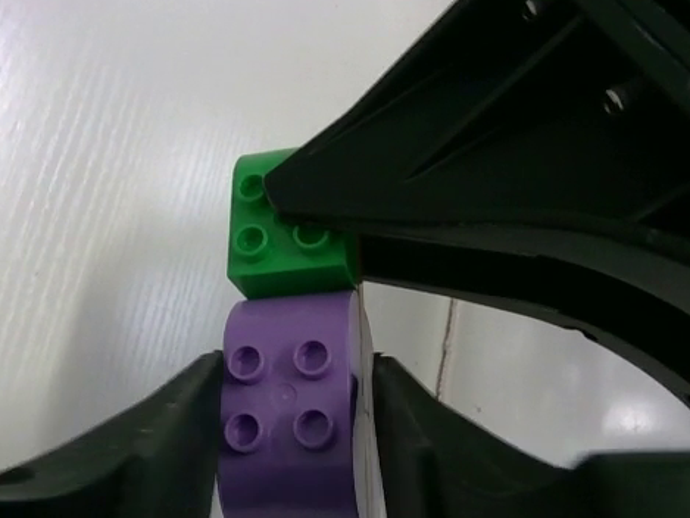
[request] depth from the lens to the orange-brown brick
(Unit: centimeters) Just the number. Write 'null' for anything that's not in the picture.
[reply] null
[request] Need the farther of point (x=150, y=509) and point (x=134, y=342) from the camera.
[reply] point (x=134, y=342)
